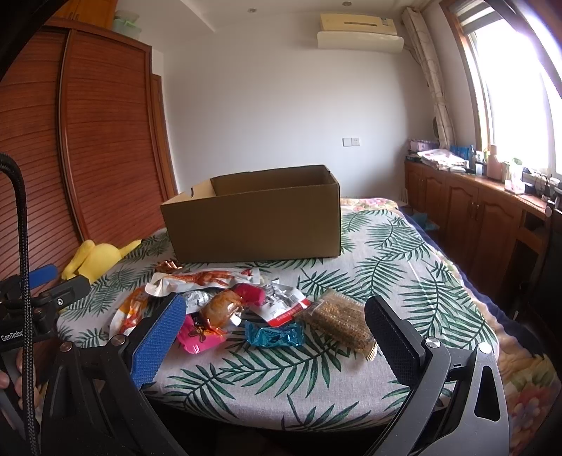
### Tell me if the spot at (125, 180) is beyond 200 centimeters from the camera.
No

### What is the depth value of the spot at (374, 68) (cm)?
Around 154.4 centimeters

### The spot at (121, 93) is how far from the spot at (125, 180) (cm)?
Around 52.8 centimeters

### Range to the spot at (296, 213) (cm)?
Around 32.1 centimeters

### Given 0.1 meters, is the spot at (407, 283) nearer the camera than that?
No

